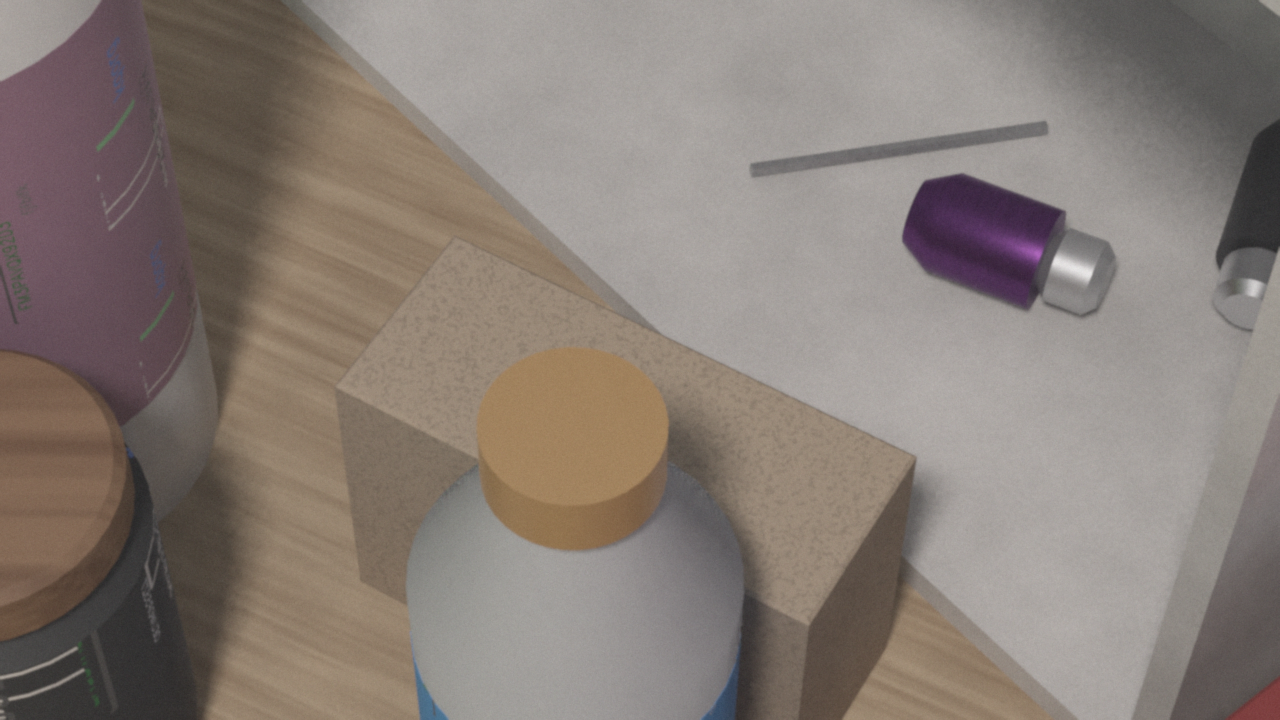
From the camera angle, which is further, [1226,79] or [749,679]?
[1226,79]

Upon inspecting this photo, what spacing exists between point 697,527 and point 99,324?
0.14m

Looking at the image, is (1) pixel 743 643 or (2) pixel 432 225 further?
(2) pixel 432 225

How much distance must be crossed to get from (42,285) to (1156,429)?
242 mm

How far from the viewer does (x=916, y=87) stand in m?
0.68

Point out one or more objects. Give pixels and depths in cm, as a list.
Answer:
- bottle (575, 561): 45.1 cm

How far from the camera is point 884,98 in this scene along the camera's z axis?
673mm

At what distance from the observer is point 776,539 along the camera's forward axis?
1.718 feet

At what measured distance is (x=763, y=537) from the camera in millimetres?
524

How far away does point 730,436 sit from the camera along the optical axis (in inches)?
21.13

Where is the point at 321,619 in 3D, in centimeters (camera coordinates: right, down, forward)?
(-6.7, 5.4, 59.7)

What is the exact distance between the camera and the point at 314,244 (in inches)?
25.80

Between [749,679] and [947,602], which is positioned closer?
[749,679]

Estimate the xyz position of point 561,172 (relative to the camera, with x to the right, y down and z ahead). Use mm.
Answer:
(-18, -43, 658)

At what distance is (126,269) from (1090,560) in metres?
0.21

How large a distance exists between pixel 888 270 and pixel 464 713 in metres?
0.20

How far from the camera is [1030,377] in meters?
0.63

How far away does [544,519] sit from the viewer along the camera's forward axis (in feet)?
1.44
